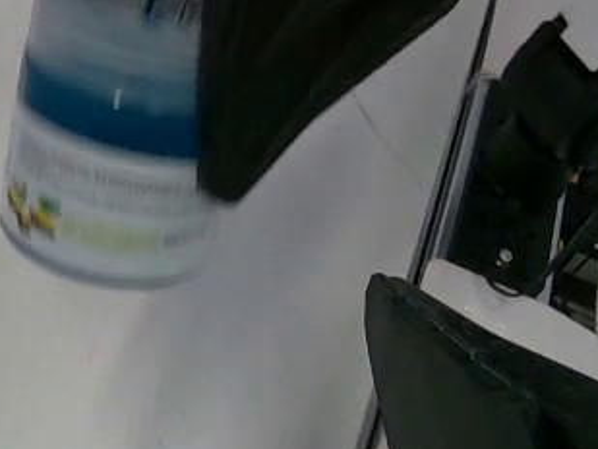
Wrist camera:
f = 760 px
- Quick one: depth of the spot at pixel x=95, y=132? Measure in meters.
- 0.172 meters
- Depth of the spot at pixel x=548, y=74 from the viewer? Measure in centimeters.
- 51.8 centimeters
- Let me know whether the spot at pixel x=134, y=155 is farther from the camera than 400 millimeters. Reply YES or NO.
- NO
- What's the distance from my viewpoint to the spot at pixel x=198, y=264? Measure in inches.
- 8.4 inches
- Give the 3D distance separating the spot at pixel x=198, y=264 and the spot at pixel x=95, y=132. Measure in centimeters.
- 5.6 centimeters
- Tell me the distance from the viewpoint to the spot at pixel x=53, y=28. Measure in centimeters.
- 16.5 centimeters
